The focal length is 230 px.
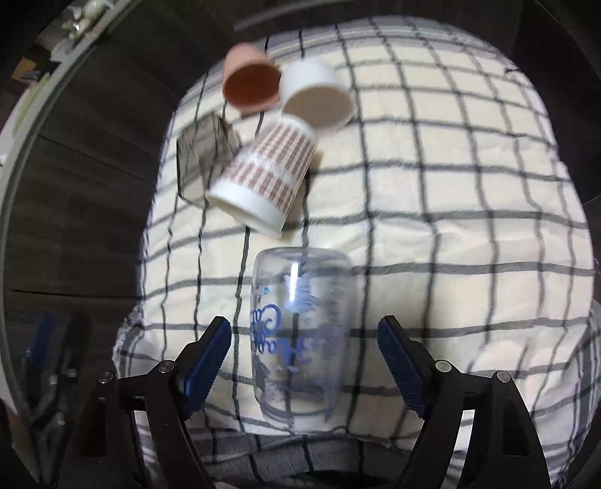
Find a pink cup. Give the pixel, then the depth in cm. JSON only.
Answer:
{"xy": [249, 81], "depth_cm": 22.1}

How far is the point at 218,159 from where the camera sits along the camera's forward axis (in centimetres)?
20.1

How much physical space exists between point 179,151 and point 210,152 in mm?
46

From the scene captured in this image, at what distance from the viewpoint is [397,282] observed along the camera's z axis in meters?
0.175

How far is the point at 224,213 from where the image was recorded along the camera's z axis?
239mm

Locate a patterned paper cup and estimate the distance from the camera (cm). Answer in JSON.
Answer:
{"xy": [262, 176], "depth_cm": 16.0}

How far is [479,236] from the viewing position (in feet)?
0.509

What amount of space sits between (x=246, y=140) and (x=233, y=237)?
0.392ft

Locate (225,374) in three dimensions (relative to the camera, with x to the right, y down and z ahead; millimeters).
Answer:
(-83, 122, 213)

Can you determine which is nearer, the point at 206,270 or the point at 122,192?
the point at 206,270

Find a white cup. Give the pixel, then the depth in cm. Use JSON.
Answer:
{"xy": [315, 94], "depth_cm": 16.1}

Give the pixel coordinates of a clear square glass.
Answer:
[203, 158]

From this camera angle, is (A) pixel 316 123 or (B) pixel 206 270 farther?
(B) pixel 206 270

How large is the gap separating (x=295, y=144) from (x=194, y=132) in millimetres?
130

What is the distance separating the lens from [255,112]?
0.249 m

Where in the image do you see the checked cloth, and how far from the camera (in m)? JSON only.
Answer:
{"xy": [450, 187], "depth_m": 0.168}

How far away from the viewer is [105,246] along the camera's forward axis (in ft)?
1.634

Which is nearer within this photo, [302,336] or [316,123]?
[302,336]

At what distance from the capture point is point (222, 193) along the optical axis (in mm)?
156

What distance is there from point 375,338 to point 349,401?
6.3 centimetres

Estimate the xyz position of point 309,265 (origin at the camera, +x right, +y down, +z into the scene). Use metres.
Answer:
(0.003, 0.004, 0.129)

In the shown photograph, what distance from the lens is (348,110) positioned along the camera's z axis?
0.184 meters
